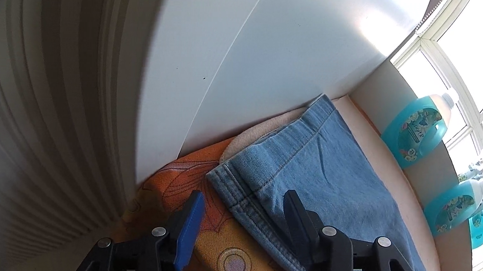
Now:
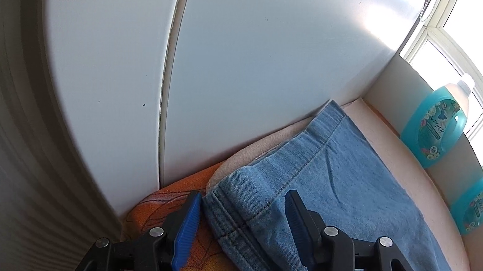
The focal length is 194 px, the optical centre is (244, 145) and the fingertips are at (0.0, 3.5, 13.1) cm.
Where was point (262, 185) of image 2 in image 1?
[267, 161]
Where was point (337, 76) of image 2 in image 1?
[332, 74]
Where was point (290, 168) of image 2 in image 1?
[289, 148]
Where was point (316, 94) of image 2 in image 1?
[311, 87]
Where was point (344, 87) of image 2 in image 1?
[335, 84]
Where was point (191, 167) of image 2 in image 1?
[209, 138]
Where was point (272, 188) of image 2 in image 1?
[276, 163]
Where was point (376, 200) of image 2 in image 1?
[358, 186]
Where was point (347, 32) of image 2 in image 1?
[345, 36]
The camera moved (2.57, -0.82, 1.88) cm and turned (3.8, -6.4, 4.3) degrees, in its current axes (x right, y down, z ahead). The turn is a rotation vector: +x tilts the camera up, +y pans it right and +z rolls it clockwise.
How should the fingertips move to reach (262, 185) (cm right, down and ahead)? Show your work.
In image 1: (267, 161)
Lens distortion: small
Corrected for the turn = (267, 161) rotated by (-3.8, 6.4, -4.3) degrees = (291, 172)
Disparity in x = 291 - 262 = 29 px
Pixels from centre = 291 - 244 = 47 px
Depth = (focal length * move right - pixels from centre * move ahead) / disparity = (194 * 2.57 - 47 * 1.88) / 29 = (498.58 - 88.36) / 29 = 410.22 / 29 = 14.1 cm
Right of the camera = (x - centre x) * depth / focal length = (262 - 244) * 14.1 / 194 = 1.3 cm
Down from the camera = (y - centre y) * depth / focal length = (185 - 145) * 14.1 / 194 = 2.9 cm
Offset = (right, down, depth) - fingertips = (1.3, 2.9, 14.1) - (0.0, 3.5, 13.1) = (1.3, -0.6, 1.0) cm
Between the fingers? maybe
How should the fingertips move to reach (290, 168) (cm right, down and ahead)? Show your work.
In image 1: (289, 148)
Lens distortion: small
Corrected for the turn = (289, 148) rotated by (-3.8, 6.4, -4.3) degrees = (313, 157)
Disparity in x = 313 - 290 = 23 px
Pixels from centre = 313 - 244 = 69 px
Depth = (focal length * move right - pixels from centre * move ahead) / disparity = (194 * 2.57 - 69 * 1.88) / 23 = (498.58 - 129.72) / 23 = 368.86 / 23 = 16.0 cm
Right of the camera = (x - centre x) * depth / focal length = (290 - 244) * 16.0 / 194 = 3.8 cm
Down from the camera = (y - centre y) * depth / focal length = (168 - 145) * 16.0 / 194 = 1.9 cm
Offset = (right, down, depth) - fingertips = (3.8, 1.9, 16.0) - (0.0, 3.5, 13.1) = (3.8, -1.6, 2.9) cm
Between the fingers? no
